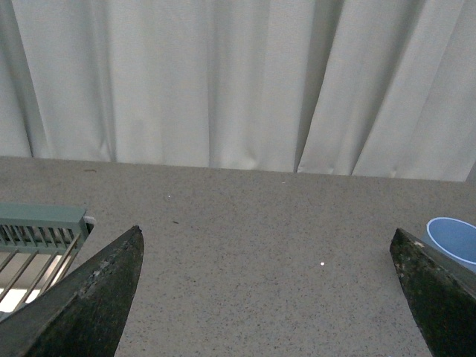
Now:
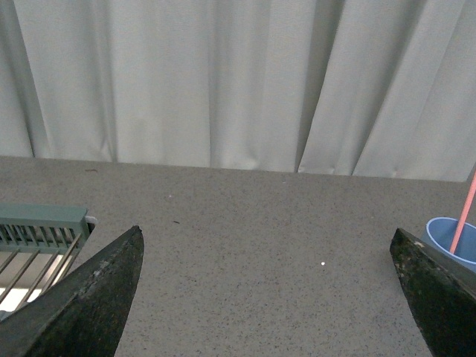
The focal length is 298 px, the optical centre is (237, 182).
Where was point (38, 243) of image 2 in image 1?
[36, 243]
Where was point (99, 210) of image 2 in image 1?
[98, 211]
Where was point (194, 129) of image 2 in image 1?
[193, 129]
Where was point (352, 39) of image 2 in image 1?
[352, 38]
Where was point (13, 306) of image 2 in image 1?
[12, 307]
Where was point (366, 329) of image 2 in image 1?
[365, 329]
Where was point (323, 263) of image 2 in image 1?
[322, 263]
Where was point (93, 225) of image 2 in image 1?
[92, 225]
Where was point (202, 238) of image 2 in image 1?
[201, 238]
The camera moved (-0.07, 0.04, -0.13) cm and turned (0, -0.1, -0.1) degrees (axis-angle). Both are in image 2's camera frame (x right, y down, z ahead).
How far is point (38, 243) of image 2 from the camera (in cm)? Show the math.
In image 1: (36, 243)
Lens distortion: small
Corrected for the turn = (36, 243) rotated by (0, 0.1, 0.1) degrees = (37, 243)
Shift in x = 37 - 38 = -1 px, too small to triangulate
Depth by eye ~ 50.5 cm
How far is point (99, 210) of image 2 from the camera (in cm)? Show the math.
In image 1: (98, 211)
Lens distortion: small
Corrected for the turn = (98, 211) rotated by (0, 0.1, 0.1) degrees = (99, 211)
Shift in y = 211 - 210 = 1 px, too small to triangulate
Depth by eye ~ 53.3 cm
